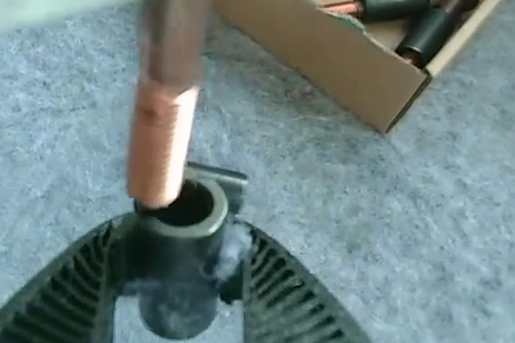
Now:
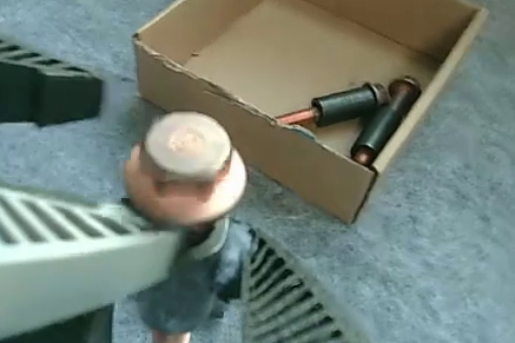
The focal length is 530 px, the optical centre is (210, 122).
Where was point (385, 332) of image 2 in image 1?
[411, 250]
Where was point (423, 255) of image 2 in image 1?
[459, 174]
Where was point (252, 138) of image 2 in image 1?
[288, 26]
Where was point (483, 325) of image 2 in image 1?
out of view
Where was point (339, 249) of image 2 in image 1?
[370, 158]
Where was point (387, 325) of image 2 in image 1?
[413, 243]
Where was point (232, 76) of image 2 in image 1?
out of view
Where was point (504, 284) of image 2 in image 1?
out of view
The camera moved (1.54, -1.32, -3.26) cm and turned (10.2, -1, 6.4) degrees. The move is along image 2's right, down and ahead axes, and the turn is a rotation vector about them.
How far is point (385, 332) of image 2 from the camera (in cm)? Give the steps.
Same point in image 1: (411, 250)
Lens distortion: small
Corrected for the turn = (411, 250) rotated by (-10.2, 1, -6.4) degrees = (453, 331)
Disparity in x = 453 - 385 = 68 px
Pixels from centre = 453 - 210 = 243 px
Depth = (focal length · move right - pixels from centre · move ahead) / disparity = (530 · 1.54 - 243 · (-3.26)) / 68 = (816.2 - (-792.18)) / 68 = 1608.38 / 68 = 23.7 cm
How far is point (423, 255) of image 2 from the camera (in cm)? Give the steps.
Same point in image 1: (459, 174)
Lens distortion: small
Corrected for the turn = (459, 174) rotated by (-10.2, 1, -6.4) degrees = (488, 242)
Disparity in x = 488 - 423 = 65 px
Pixels from centre = 488 - 210 = 278 px
Depth = (focal length · move right - pixels from centre · move ahead) / disparity = (530 · 1.54 - 278 · (-3.26)) / 65 = (816.2 - (-906.28)) / 65 = 1722.48 / 65 = 26.5 cm
